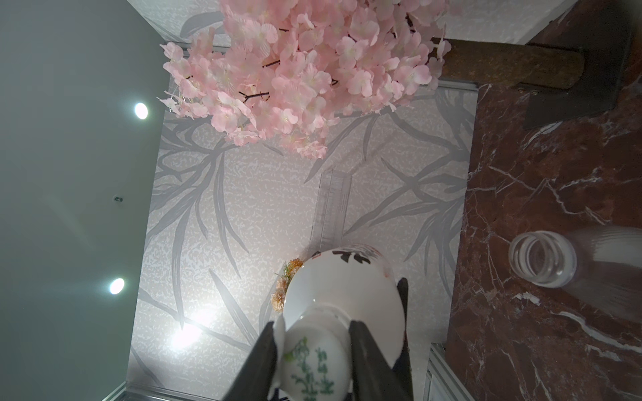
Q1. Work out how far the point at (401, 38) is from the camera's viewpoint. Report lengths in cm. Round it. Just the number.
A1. 30

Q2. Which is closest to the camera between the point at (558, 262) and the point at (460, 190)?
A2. point at (558, 262)

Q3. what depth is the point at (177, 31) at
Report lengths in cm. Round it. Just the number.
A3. 67

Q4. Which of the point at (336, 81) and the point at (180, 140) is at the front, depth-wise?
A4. point at (336, 81)

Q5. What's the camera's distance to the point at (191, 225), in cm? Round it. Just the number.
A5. 73

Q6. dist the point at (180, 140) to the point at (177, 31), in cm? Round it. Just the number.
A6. 30

